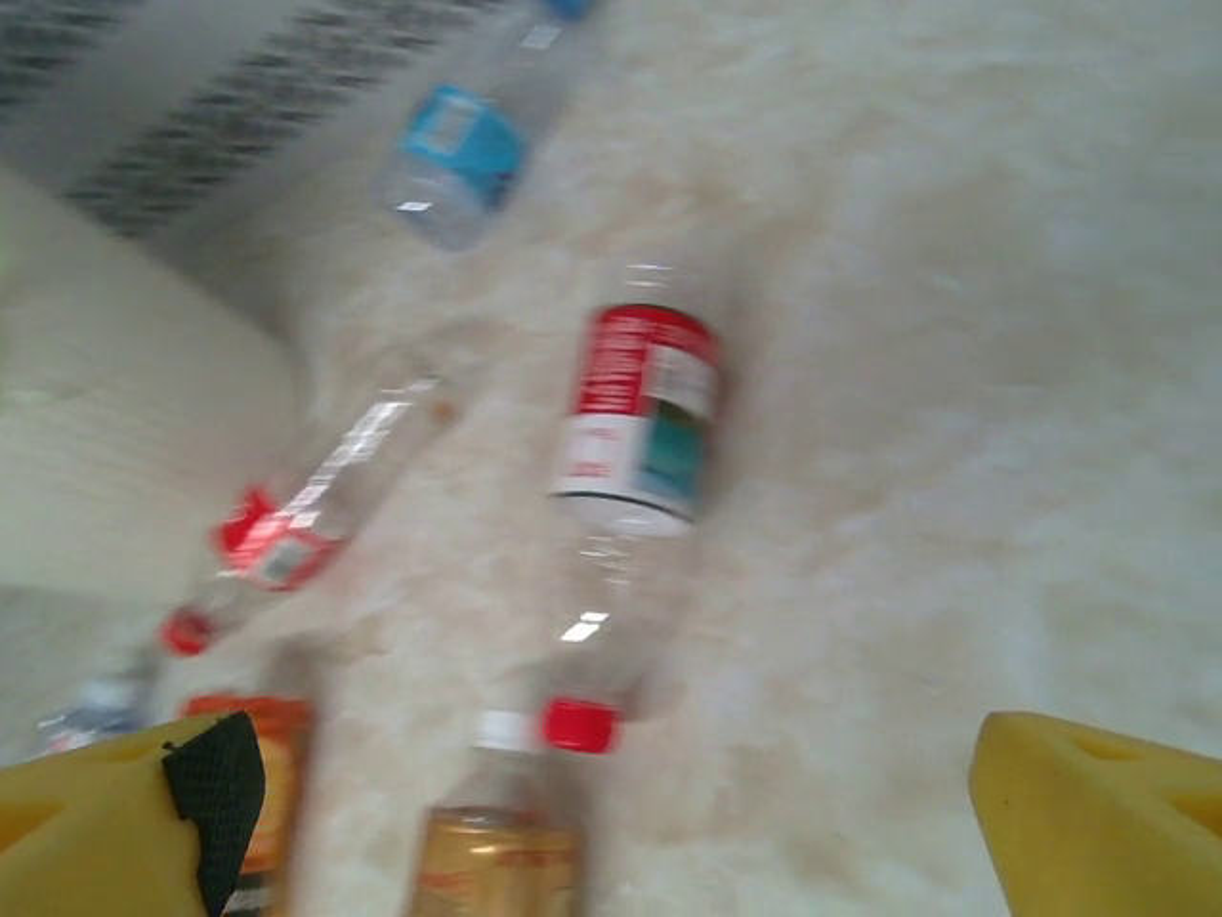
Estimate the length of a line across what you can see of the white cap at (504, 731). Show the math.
True size ≈ 2.5 cm
Endpoints: (480, 731), (539, 731)
Size in pixels = 539 − 480 = 59 px
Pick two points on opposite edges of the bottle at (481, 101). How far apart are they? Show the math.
True size ≈ 7.6 cm
Endpoints: (444, 78), (541, 139)
Size in pixels = √((541 − 444)² + (139 − 78)²) = 115 px
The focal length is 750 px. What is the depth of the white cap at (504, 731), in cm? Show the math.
Distance from the camera = focal length × true size ÷ size in pixels = 750 × 2.5 ÷ 59 = 31.8 cm
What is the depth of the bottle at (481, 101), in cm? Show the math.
Distance from the camera = focal length × true size ÷ size in pixels = 750 × 7.6 ÷ 115 = 49.6 cm
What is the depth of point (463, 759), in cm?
37.4
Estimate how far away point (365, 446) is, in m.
0.44
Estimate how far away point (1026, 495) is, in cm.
28.7
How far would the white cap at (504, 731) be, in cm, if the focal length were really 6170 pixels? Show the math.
Distance from the camera = focal length × true size ÷ size in pixels = 6170 × 2.5 ÷ 59 = 261.4 cm
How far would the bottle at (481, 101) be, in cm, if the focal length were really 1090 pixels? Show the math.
Distance from the camera = focal length × true size ÷ size in pixels = 1090 × 7.6 ÷ 115 = 72.0 cm
